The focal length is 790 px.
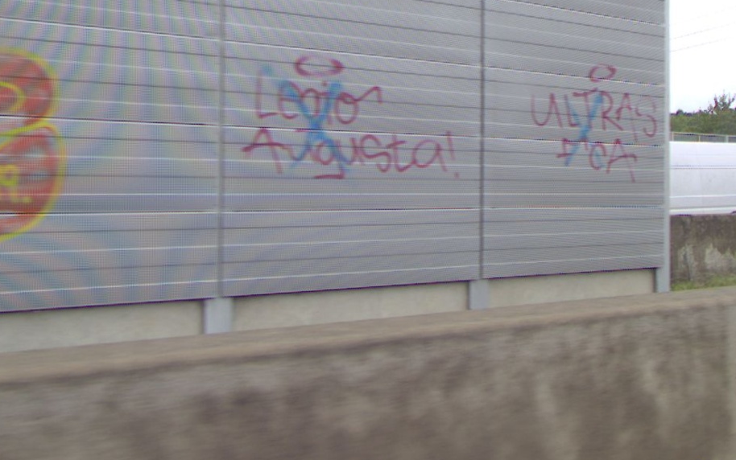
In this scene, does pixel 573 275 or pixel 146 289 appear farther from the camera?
pixel 573 275

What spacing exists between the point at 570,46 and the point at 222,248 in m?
3.19

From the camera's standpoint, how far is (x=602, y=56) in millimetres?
6343

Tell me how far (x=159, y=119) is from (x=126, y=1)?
669 millimetres

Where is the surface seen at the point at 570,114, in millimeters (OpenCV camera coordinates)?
(1601, -879, 6210)

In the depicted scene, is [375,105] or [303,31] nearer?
[303,31]

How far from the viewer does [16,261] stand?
167 inches

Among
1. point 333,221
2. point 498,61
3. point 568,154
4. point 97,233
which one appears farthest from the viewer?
point 568,154

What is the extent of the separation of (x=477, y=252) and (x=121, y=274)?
2.57 metres

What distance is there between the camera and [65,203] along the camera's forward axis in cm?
433

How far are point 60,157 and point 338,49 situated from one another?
1853mm

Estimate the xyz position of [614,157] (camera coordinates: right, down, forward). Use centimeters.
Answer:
(204, -58, 651)

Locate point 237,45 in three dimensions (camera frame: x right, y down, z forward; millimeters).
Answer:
(-794, -1080, 4766)

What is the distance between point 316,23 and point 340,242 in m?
1.38

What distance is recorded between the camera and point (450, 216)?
569cm

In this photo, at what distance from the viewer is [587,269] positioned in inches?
255

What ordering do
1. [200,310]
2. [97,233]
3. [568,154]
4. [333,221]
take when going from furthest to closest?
[568,154]
[333,221]
[200,310]
[97,233]

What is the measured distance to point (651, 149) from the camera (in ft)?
22.1

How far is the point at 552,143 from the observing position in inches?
240

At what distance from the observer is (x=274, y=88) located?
195 inches

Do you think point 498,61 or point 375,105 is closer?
point 375,105

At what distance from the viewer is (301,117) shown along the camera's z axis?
5.07 meters

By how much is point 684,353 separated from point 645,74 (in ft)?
14.3
